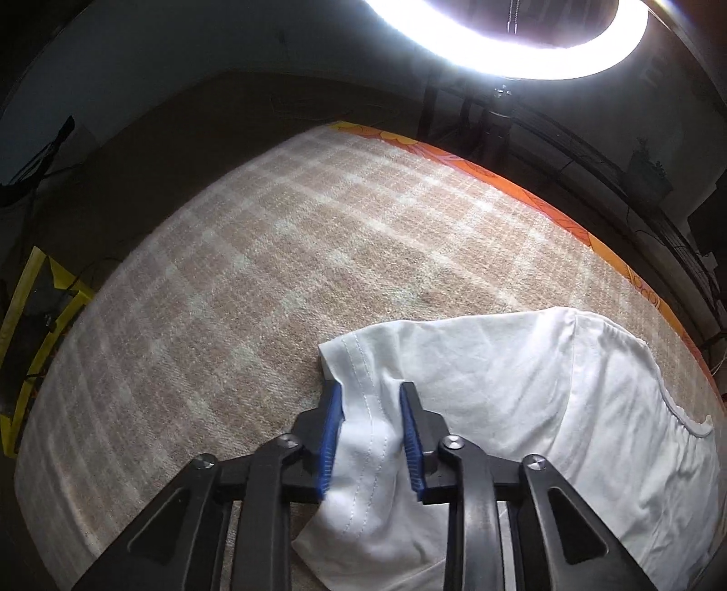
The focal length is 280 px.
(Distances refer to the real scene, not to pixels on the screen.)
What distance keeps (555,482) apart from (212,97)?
5.956ft

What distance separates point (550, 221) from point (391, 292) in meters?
0.15

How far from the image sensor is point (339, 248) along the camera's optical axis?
15.8 cm

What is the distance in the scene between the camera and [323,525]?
0.08 meters

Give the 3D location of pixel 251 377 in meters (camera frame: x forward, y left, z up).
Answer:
(0.122, 0.054, -0.029)

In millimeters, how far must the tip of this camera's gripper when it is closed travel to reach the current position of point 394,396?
18

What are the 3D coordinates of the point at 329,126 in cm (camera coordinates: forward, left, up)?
(24.8, 3.9, 20.1)

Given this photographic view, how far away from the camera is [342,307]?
14.0 centimetres

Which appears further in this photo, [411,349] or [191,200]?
[191,200]

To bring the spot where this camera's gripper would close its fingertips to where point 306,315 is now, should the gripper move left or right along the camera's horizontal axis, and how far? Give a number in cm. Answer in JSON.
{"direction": "left", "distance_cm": 3.1}

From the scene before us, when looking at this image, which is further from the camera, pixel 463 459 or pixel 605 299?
pixel 605 299

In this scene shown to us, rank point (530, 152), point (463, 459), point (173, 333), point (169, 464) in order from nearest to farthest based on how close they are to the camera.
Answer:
point (463, 459)
point (169, 464)
point (173, 333)
point (530, 152)

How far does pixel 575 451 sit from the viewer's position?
3.90 inches

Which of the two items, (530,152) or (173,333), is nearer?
(173,333)

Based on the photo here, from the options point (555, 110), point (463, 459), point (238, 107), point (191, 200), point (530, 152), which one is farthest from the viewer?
point (238, 107)

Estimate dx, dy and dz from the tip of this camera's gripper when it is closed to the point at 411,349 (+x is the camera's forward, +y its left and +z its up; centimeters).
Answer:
(-0.2, -2.0, 2.1)

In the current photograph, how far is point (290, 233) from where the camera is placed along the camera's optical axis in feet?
0.54

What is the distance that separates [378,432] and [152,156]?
1.26 metres

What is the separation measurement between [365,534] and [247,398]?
0.08m

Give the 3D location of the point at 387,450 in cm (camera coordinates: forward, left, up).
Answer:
(10.2, -0.9, -5.4)

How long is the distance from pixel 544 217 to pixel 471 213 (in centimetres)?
6.9

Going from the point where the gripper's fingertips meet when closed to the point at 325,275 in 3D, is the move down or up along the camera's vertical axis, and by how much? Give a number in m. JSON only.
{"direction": "up", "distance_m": 0.058}

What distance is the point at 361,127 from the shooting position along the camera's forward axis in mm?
249

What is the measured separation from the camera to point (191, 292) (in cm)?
14.5

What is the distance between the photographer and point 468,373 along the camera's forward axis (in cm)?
12.2

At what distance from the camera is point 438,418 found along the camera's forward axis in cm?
8.9

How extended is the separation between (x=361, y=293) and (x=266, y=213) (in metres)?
0.09
